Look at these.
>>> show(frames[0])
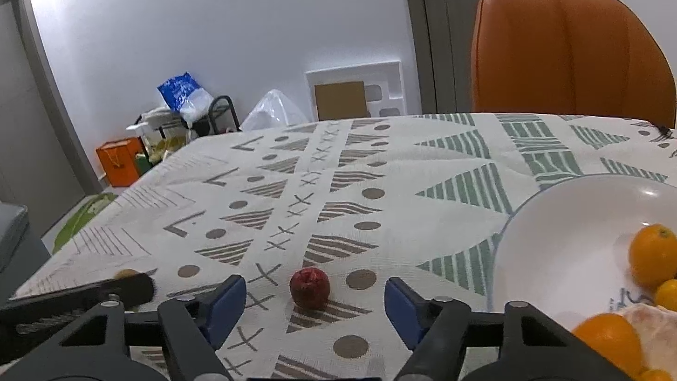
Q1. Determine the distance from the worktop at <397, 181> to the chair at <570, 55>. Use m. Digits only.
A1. 0.543

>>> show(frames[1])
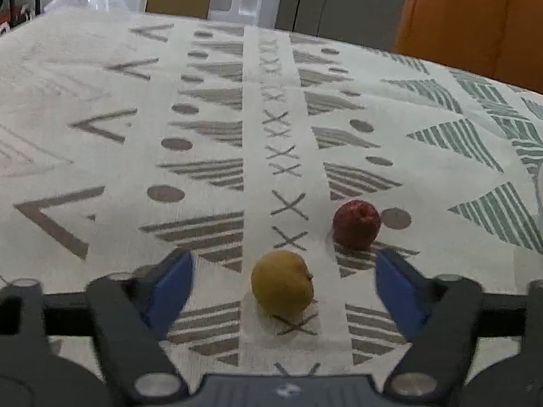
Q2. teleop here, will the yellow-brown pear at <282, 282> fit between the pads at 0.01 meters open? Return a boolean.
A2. False

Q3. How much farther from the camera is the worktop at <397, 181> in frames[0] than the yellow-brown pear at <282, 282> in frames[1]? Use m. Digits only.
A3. 0.121

